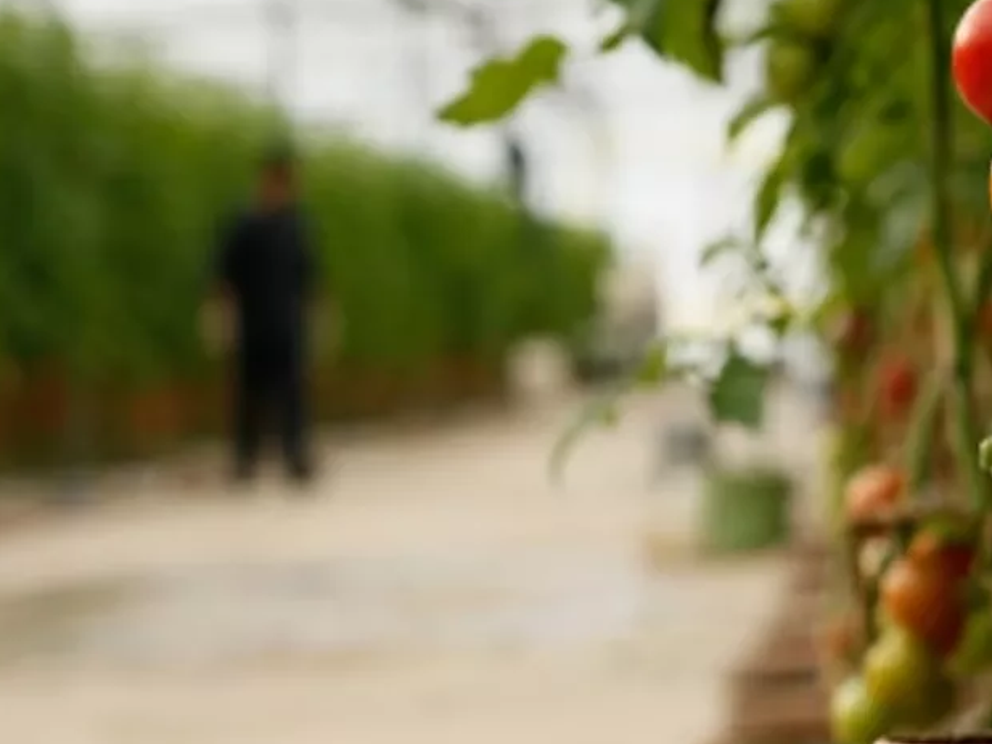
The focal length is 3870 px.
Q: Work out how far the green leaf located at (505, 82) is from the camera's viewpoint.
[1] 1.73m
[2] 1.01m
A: [1]
